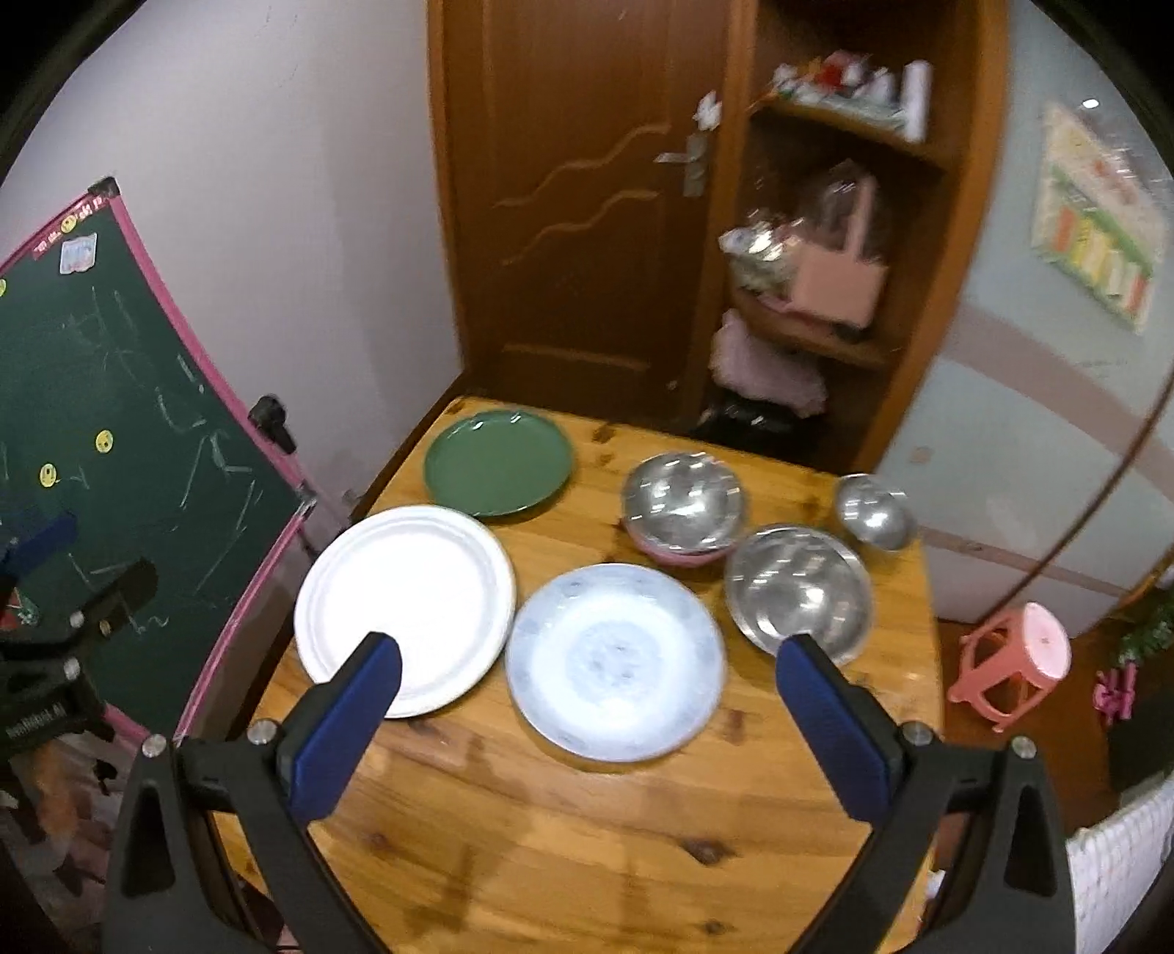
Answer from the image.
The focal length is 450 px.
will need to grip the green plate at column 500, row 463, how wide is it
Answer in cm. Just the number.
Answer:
18.0
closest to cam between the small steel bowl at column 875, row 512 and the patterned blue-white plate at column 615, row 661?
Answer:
patterned blue-white plate
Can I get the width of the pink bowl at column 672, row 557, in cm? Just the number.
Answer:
12.1
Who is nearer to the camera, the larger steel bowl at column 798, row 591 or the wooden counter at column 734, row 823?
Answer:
wooden counter
